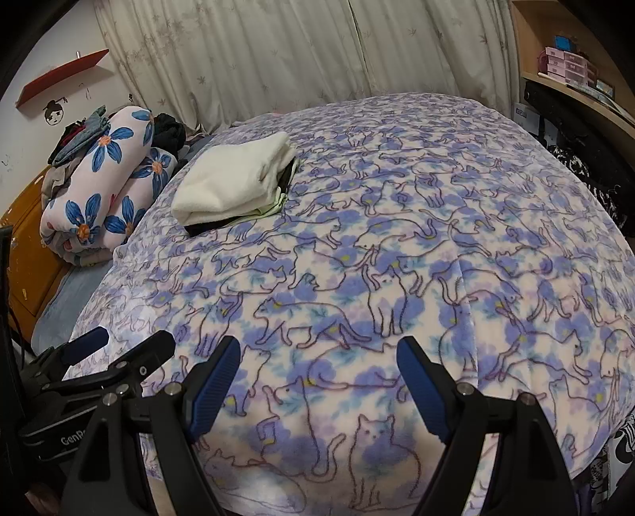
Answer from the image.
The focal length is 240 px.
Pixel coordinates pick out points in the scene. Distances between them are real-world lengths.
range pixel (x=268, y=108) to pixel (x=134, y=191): 94.8 cm
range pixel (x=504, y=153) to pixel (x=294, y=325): 69.5 cm
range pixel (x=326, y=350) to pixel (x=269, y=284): 14.5 cm
